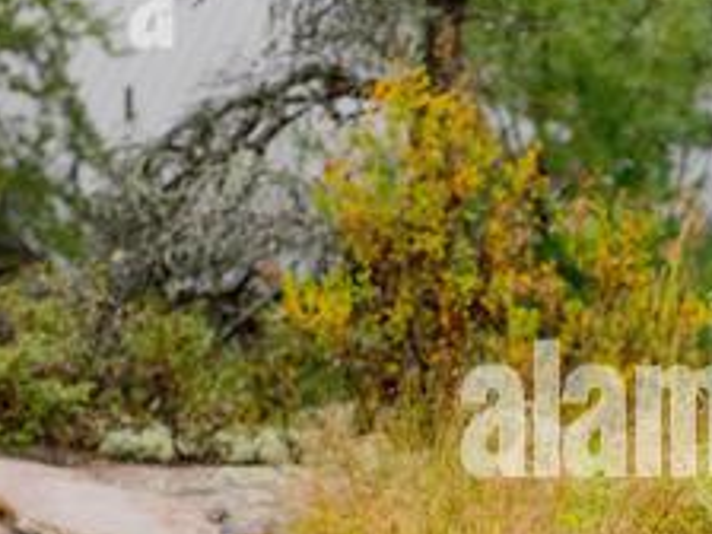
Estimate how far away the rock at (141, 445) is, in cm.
953.1
